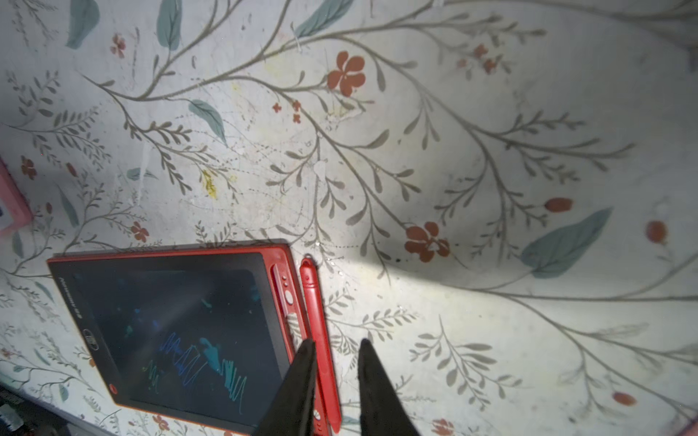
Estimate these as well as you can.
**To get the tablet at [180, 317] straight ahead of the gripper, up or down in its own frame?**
Down

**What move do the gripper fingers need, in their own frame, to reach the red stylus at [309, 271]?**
Left: 0.6 inches / up: 0.2 inches / forward: 1.6 inches

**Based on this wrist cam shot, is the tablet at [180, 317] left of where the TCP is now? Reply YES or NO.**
YES

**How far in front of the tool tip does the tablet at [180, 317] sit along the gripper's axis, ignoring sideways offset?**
2.3 inches

